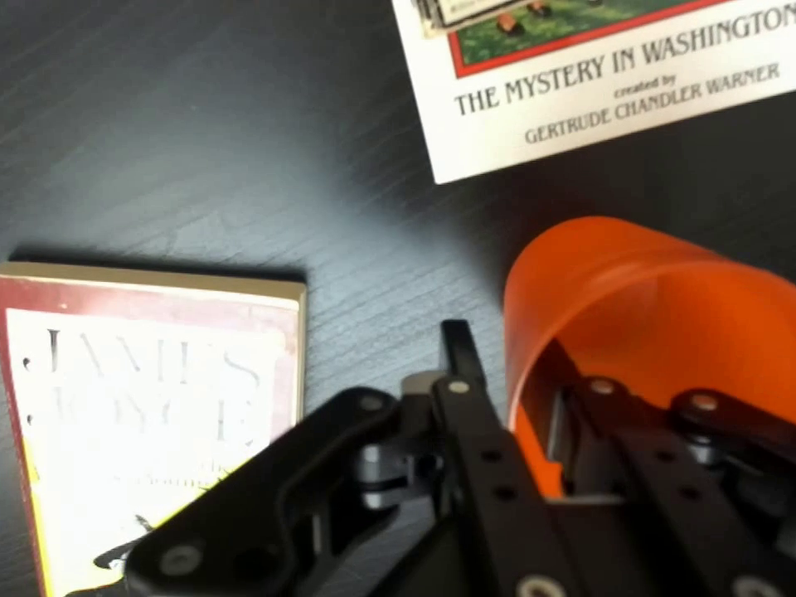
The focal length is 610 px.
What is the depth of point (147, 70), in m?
0.194
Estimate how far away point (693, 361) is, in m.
0.195
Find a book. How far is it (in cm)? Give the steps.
Position in the image: (146, 399)
Opposite edges: (13, 432), (303, 380)
Span in the image = sqrt((303 - 13)**2 + (432 - 380)**2) = 295 px
Real span ~ 10.9 cm
Distance from the camera = focal length * real span / span in the image = 610 * 10.9 / 295 = 22.5 cm
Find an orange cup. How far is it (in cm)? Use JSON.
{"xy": [678, 332], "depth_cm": 20.5}
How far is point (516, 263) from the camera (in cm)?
21.6
